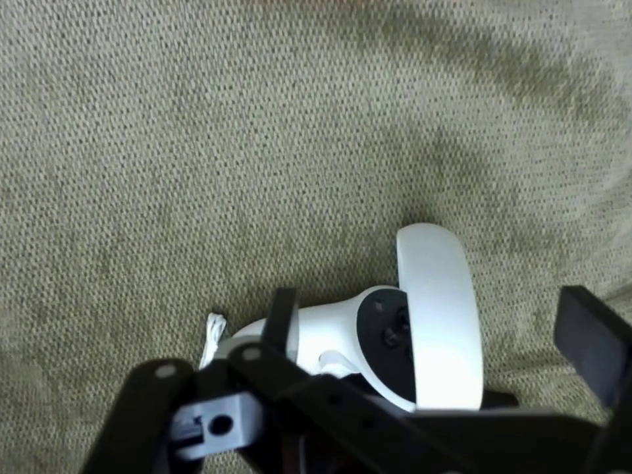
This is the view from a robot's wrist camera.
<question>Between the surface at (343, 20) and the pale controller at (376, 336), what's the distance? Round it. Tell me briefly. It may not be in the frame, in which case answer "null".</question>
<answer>Looks like 15 centimeters.</answer>
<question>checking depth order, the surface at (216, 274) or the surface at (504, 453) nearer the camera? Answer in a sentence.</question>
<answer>That's the surface at (504, 453).</answer>
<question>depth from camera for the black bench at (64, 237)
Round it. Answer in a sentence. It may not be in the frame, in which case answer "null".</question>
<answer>null</answer>
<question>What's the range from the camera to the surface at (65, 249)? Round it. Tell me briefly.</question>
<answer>Around 25 centimeters.</answer>
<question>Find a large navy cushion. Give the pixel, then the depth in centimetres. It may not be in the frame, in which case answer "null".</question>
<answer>null</answer>
